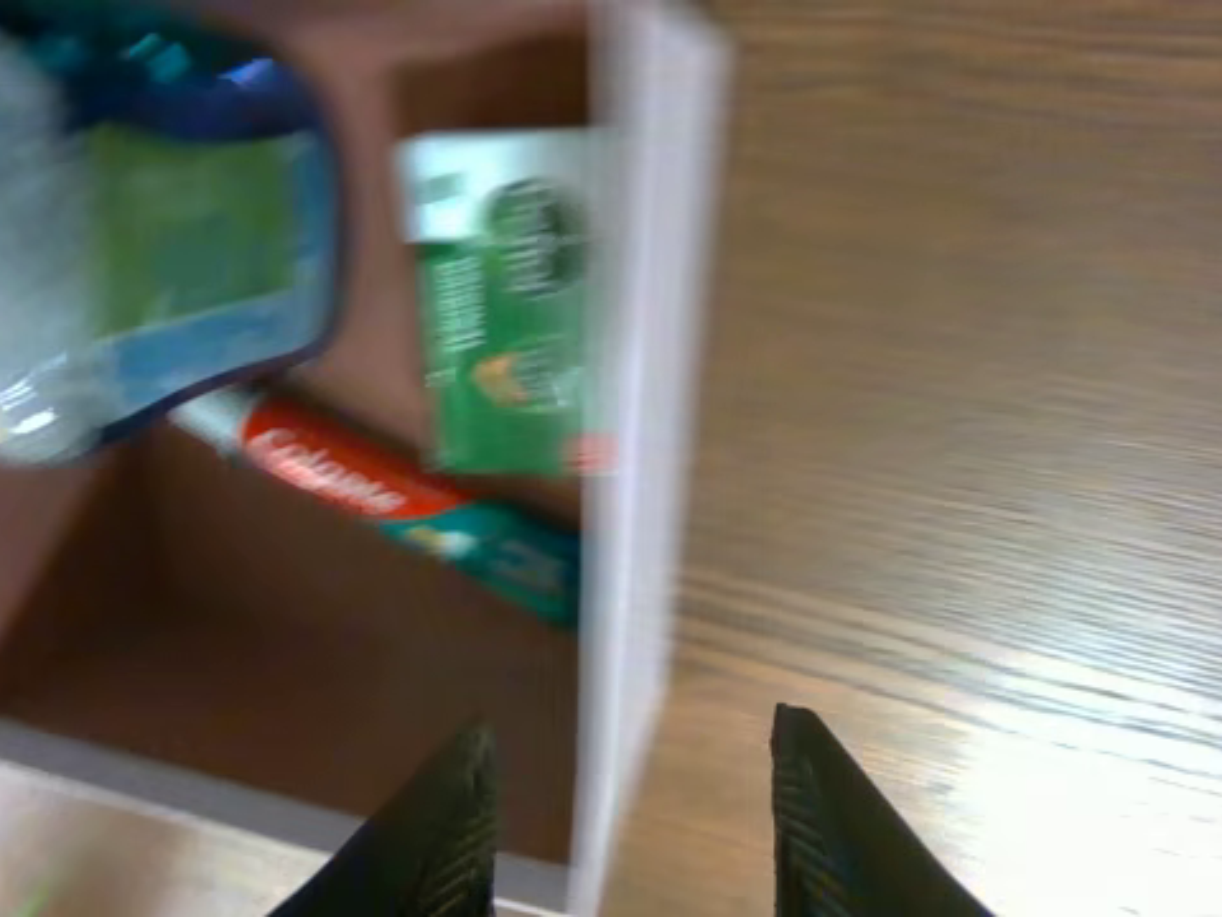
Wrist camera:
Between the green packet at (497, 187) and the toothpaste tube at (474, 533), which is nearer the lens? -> The green packet
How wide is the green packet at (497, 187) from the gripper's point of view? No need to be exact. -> Approx. 4 cm
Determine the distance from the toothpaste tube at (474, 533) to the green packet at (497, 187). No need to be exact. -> Approx. 10 cm
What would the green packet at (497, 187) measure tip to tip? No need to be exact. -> Approx. 9 cm
